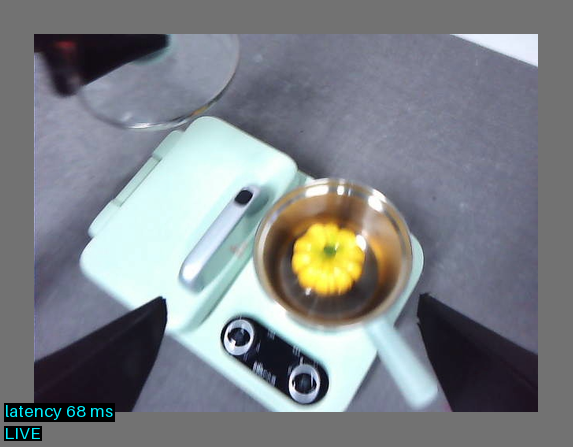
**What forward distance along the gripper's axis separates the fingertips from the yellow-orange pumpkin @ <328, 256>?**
230 millimetres.

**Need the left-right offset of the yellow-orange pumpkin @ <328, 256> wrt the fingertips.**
38 millimetres right.

